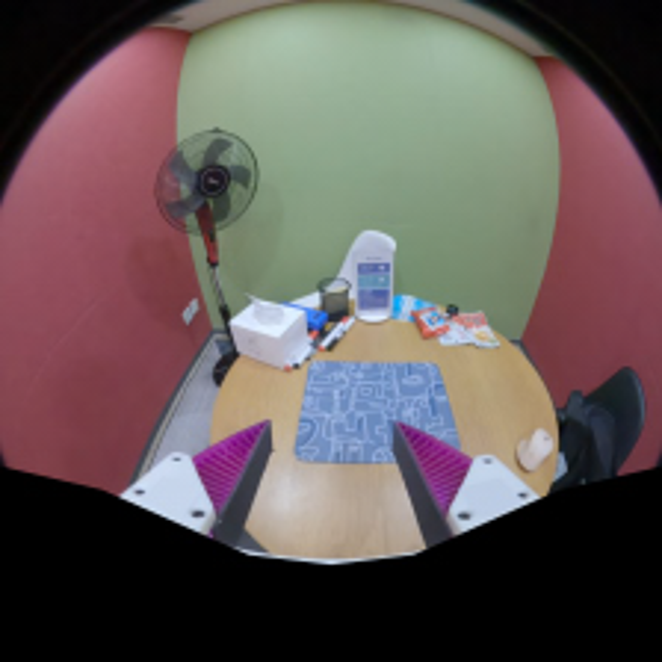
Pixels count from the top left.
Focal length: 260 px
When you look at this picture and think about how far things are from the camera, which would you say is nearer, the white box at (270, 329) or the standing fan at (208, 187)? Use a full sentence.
Between the white box at (270, 329) and the standing fan at (208, 187), the one that comes first in depth is the white box.
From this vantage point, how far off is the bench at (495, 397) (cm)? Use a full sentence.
The z-distance from the camera to the bench at (495, 397) is 48.5 centimeters.
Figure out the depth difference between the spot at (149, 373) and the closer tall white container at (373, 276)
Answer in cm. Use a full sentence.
The depth gap between the tall white container at (373, 276) and the farther spot at (149, 373) is 46.5 centimeters.
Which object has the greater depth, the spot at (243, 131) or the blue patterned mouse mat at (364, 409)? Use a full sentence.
Looking at the spot at (243, 131) and the blue patterned mouse mat at (364, 409), the one further back is the spot at (243, 131).
